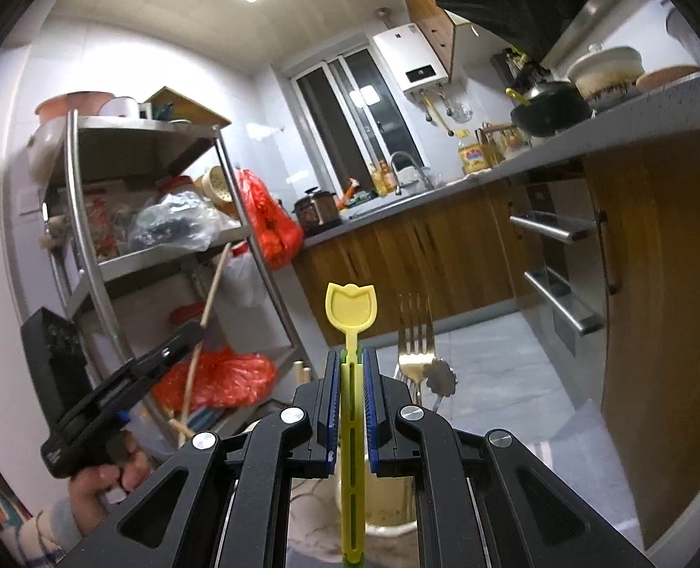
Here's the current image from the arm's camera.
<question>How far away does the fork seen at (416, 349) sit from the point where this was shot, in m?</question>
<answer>0.192 m</answer>
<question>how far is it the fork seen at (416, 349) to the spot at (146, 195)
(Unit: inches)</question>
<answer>44.6 in</answer>
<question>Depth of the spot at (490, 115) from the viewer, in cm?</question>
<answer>143.1 cm</answer>
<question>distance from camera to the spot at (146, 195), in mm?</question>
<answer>865 mm</answer>
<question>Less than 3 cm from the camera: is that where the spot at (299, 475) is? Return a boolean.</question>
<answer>false</answer>
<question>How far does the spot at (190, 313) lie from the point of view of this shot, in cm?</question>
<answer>84.7 cm</answer>
